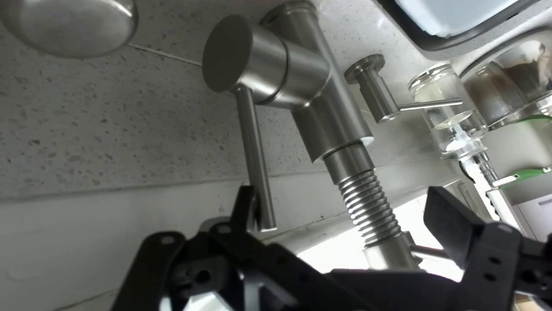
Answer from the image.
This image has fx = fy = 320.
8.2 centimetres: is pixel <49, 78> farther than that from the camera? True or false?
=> true
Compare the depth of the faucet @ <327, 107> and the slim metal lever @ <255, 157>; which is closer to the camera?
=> The slim metal lever is nearer the lens.
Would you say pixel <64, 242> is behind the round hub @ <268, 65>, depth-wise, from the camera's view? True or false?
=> false
